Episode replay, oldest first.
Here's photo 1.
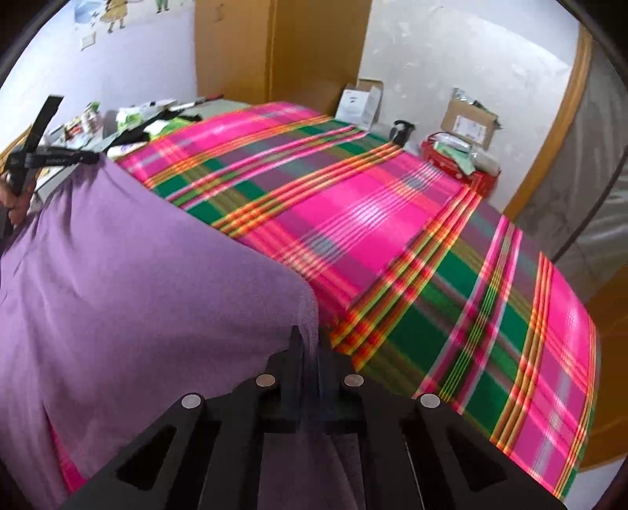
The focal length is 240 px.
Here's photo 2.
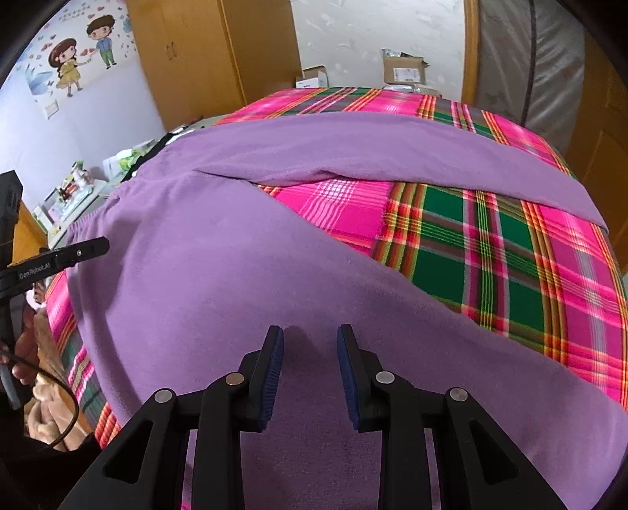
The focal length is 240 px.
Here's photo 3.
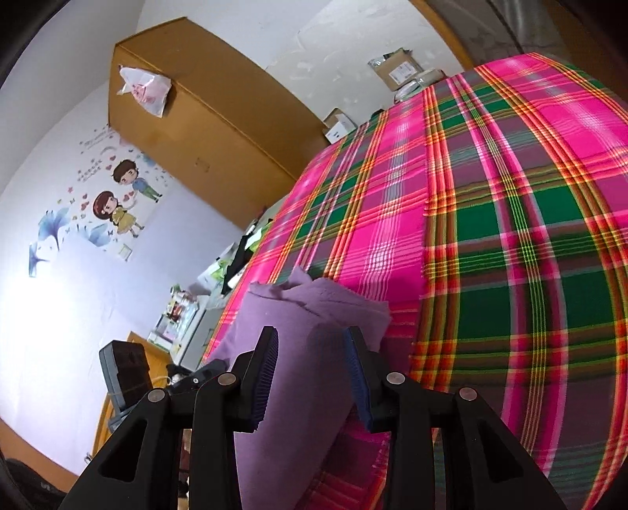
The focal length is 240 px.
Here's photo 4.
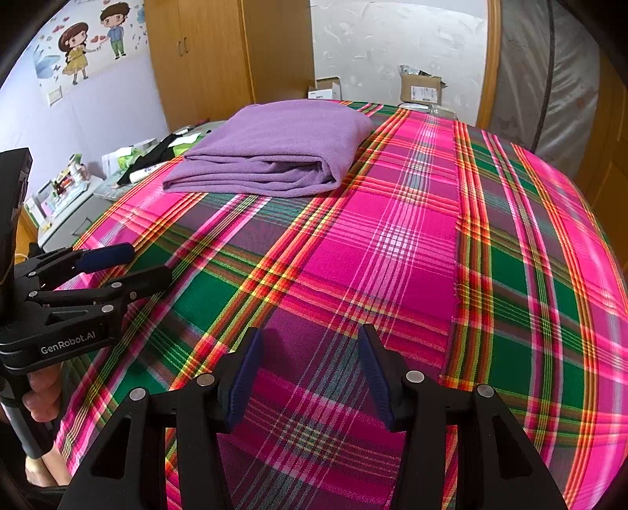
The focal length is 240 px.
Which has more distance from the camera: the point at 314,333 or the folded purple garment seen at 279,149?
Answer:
folded purple garment seen at 279,149
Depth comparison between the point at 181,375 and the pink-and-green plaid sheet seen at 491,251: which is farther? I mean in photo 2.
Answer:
pink-and-green plaid sheet seen at 491,251
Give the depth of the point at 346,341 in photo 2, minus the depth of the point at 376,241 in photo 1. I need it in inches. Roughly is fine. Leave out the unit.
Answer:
-4
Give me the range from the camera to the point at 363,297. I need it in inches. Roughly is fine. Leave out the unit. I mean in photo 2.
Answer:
5
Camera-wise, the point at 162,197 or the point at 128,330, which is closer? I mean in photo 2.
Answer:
point at 128,330
